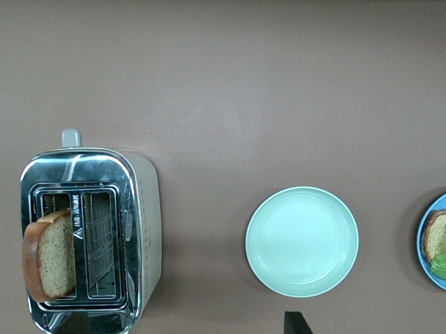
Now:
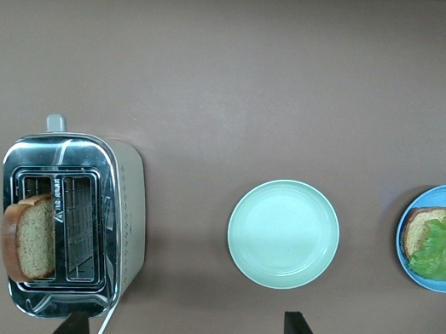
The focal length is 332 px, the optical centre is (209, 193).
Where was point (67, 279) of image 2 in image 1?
[88, 296]
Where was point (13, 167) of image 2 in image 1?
[30, 184]
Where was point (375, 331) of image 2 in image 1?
out of view
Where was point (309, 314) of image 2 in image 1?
[330, 322]
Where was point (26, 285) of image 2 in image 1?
[47, 304]
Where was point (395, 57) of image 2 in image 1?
[408, 59]
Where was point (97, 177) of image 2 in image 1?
[116, 192]
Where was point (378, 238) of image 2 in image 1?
[397, 243]
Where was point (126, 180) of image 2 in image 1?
[144, 193]
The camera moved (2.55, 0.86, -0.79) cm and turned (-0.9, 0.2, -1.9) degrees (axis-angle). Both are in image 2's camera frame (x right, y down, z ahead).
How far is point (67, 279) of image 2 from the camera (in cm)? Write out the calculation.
In image 1: (88, 296)
Lens distortion: small
Without the rotation = (88, 296) rotated by (0.9, -0.2, 1.9) degrees = (84, 286)
Shift in x = 84 - 67 = 17 px
Pixels from centre = 84 - 209 = -125 px
Depth = (focal length * move right - pixels from centre * move ahead) / shift = (332 * 2.55 - (-125) * (-0.79)) / 17 = (846.6 - 98.75) / 17 = 747.85 / 17 = 44.0 cm
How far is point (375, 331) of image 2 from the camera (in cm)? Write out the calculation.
In image 1: out of view, so can't triangulate
Depth by eye: about 62.2 cm
